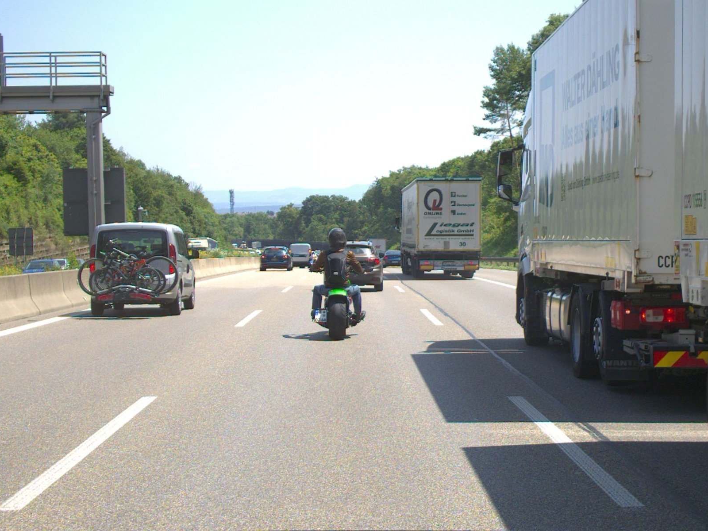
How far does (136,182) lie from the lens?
45.0 meters

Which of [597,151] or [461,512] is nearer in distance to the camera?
[461,512]

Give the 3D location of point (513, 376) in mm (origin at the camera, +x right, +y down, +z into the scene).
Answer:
(1756, 1220, 16755)

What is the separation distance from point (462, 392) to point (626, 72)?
3.50 meters

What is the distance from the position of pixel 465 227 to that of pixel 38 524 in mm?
51325

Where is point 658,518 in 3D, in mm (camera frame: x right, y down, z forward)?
(1653, 1368, 8240)

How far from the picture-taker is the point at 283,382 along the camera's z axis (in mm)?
15859

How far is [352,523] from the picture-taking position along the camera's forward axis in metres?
8.14

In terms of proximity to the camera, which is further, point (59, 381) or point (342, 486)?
point (59, 381)

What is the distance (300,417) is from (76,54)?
33461 millimetres

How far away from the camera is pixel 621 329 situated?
14458 mm

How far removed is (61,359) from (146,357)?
3.41 ft

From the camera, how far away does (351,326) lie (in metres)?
21.6

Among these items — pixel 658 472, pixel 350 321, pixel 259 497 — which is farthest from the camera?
pixel 350 321

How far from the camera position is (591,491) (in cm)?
921

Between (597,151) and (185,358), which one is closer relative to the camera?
(597,151)

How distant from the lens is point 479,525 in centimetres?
812

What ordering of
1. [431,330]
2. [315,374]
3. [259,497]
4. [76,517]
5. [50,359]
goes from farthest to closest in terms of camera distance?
1. [431,330]
2. [50,359]
3. [315,374]
4. [259,497]
5. [76,517]

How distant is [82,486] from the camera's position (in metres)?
9.26

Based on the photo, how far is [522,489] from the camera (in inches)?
364

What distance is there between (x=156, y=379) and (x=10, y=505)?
771 cm

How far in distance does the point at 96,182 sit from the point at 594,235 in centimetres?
3101

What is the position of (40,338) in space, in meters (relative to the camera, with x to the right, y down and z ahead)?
(-4.69, 1.09, 22.72)
